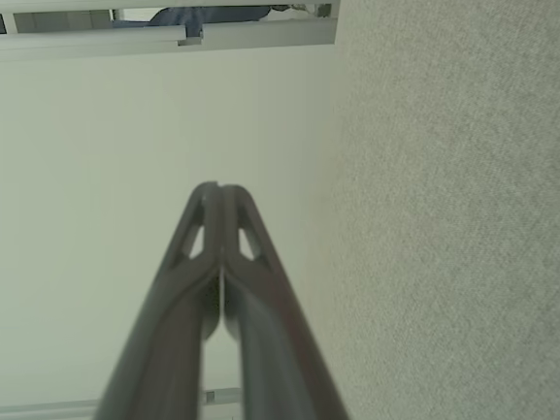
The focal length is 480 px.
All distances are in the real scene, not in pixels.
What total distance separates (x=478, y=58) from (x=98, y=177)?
733 mm

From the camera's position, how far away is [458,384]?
253 mm

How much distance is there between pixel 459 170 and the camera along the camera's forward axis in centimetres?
23.1

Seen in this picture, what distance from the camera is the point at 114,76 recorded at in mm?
705

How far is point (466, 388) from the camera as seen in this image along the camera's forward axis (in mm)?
247

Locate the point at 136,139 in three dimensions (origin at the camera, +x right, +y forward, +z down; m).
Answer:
(-0.242, 0.783, -0.120)

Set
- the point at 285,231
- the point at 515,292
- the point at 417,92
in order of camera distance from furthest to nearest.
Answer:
the point at 285,231, the point at 417,92, the point at 515,292

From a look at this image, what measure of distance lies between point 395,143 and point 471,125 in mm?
74

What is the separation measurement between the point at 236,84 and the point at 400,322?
0.54 meters

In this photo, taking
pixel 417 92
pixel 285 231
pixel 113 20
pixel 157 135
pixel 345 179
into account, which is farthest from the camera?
pixel 285 231

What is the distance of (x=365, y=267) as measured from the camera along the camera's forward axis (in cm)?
35.7

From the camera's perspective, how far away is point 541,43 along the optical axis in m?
0.17

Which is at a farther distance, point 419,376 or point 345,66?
point 345,66

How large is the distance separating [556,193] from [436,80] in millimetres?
86

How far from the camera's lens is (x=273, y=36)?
2.331 feet

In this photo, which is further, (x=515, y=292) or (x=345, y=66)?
(x=345, y=66)

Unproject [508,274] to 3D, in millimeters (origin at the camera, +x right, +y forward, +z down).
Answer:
(89, 209, 24)

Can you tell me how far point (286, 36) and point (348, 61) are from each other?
38.2 centimetres

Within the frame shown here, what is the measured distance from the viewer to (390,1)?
0.28 meters

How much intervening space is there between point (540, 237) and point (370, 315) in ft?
0.59

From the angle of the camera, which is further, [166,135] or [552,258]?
[166,135]

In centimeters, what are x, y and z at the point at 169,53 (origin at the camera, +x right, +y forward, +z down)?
(-16.7, 69.9, -23.9)

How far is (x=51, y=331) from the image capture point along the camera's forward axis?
1061mm
